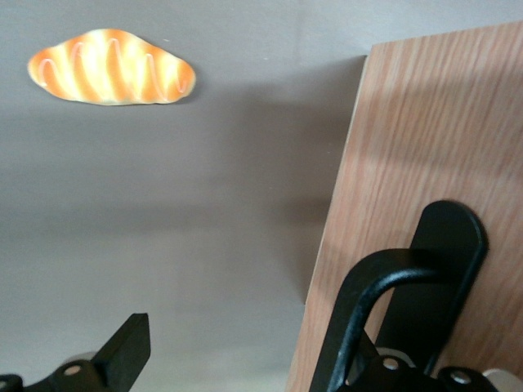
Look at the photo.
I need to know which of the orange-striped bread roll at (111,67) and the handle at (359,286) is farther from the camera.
the orange-striped bread roll
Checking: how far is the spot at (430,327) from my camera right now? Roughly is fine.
14 centimetres
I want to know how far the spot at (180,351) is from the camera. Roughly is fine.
44 centimetres
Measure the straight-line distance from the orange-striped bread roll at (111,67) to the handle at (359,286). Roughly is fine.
26 centimetres
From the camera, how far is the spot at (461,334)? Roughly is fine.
13 centimetres
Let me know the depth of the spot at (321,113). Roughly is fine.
35 centimetres
